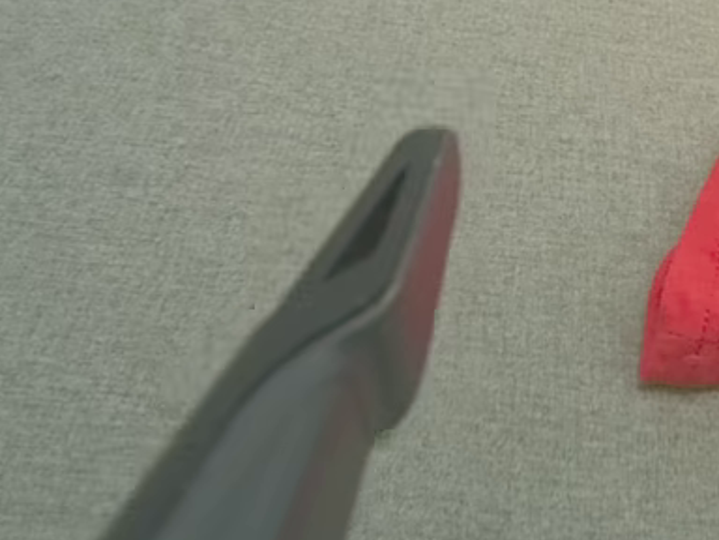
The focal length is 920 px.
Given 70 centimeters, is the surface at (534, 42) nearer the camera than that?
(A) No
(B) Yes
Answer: (B) Yes
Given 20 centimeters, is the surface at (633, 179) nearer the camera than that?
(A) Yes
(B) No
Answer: (B) No
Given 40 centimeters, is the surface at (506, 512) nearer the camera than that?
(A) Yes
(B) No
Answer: (A) Yes
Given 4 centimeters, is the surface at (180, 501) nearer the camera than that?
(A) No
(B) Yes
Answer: (A) No
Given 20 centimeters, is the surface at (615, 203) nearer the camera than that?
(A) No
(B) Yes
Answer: (A) No
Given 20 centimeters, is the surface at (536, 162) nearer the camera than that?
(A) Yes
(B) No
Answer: (B) No
